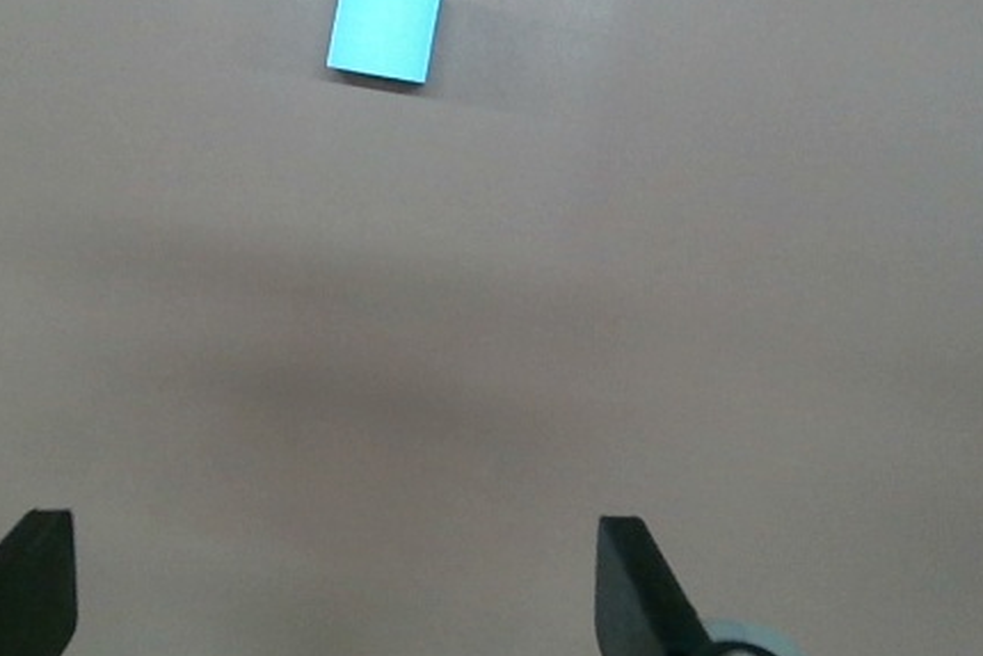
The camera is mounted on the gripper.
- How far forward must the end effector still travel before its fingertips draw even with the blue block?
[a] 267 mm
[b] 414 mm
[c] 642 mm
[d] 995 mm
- b
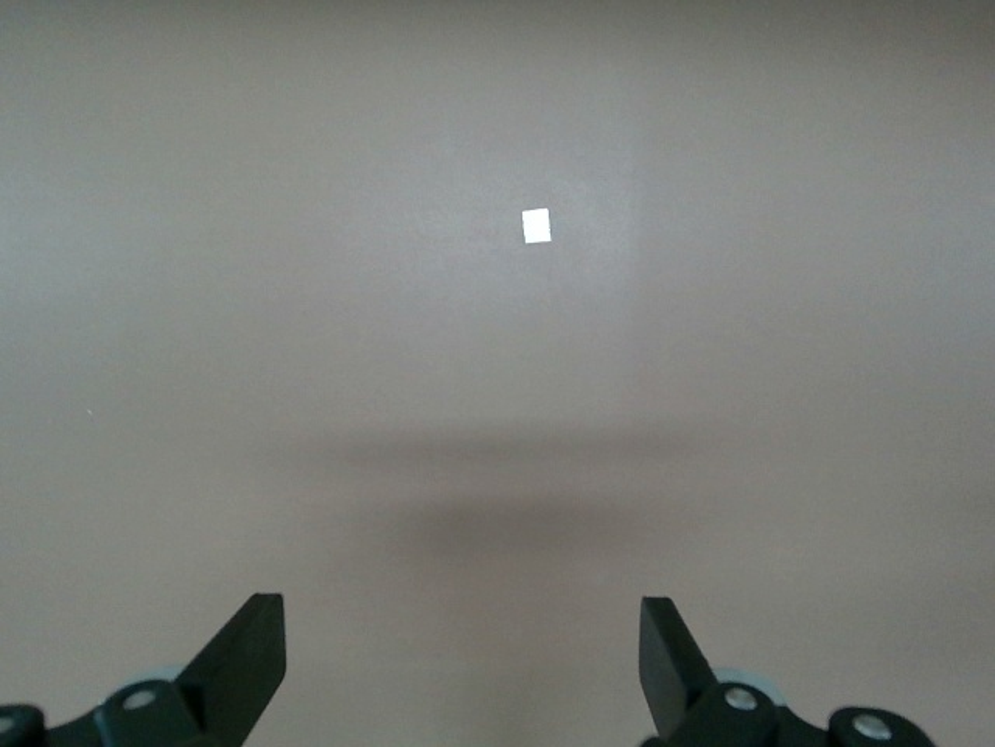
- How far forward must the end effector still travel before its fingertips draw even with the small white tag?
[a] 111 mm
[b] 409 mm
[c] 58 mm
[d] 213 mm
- b
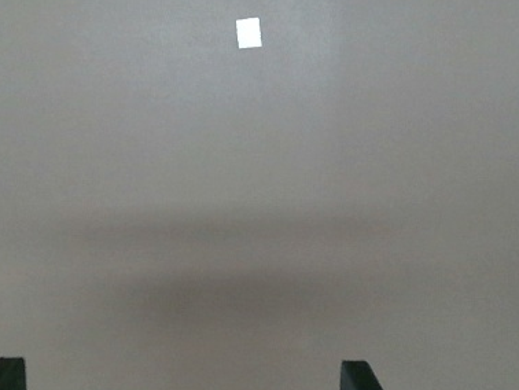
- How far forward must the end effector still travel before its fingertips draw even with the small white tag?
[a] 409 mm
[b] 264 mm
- a
